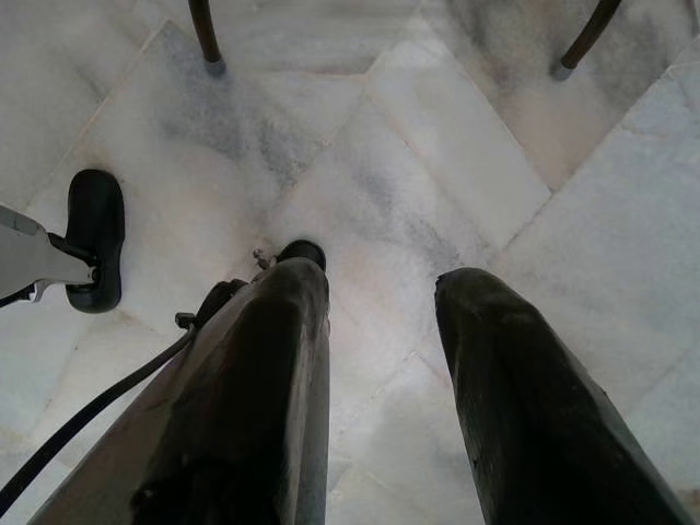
From the lens, the spot at pixel (684, 194) is about 66.5 centimetres away.
In camera coordinates, the spot at pixel (611, 151) has a depth of 65.0 centimetres.
The distance between the lens and the spot at pixel (527, 60) is 62.7 centimetres.
Measured point to point, the spot at pixel (684, 194) and the spot at pixel (680, 167) are 4.0 centimetres apart.
